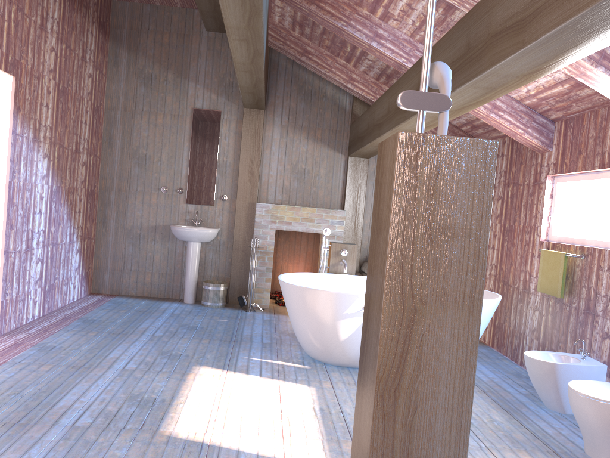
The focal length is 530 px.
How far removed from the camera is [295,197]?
6.76 metres

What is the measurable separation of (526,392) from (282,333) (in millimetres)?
2315

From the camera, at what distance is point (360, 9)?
4494mm

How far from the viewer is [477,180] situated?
1.33 m

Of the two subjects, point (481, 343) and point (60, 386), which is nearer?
point (60, 386)

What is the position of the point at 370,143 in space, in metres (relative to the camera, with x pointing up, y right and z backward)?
(0.86, 0.66, -5.29)

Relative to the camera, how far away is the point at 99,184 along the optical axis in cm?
658

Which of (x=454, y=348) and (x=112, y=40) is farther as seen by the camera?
(x=112, y=40)

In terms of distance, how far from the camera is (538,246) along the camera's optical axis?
186 inches

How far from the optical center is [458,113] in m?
3.45

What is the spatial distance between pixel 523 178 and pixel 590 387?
260 centimetres

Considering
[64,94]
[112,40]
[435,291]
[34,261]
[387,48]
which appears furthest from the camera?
[112,40]

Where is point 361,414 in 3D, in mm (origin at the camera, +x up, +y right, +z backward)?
(-518, 159, -1480)

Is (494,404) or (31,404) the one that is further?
(494,404)

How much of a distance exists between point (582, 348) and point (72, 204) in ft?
16.6

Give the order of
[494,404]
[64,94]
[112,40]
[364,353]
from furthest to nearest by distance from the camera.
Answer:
[112,40], [64,94], [494,404], [364,353]

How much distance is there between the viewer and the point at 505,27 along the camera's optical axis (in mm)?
2316

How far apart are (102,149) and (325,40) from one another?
306cm

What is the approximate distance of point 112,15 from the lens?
21.4 feet

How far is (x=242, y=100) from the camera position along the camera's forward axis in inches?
242

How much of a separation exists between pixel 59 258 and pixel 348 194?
11.2 ft

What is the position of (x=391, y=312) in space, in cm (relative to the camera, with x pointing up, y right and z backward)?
(-21, 22, -133)

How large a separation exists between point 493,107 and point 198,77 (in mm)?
3696
